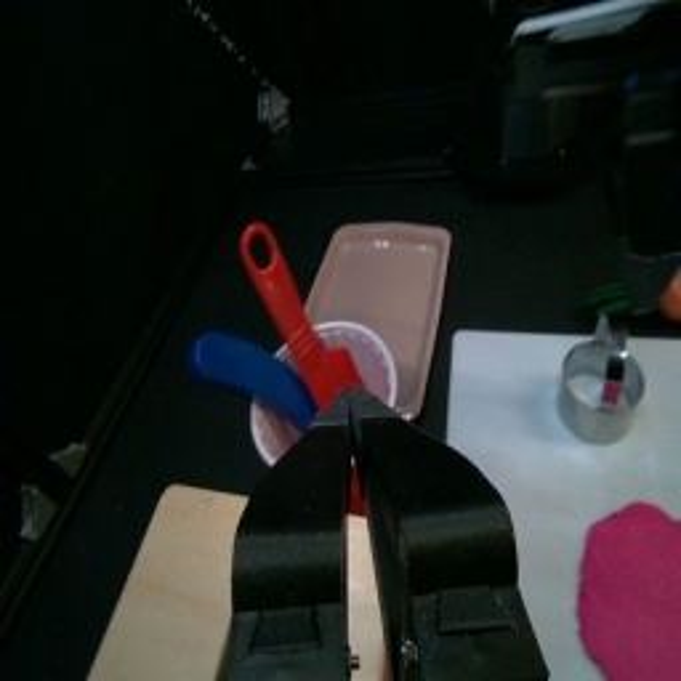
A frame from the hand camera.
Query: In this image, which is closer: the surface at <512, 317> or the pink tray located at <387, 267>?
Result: surface at <512, 317>
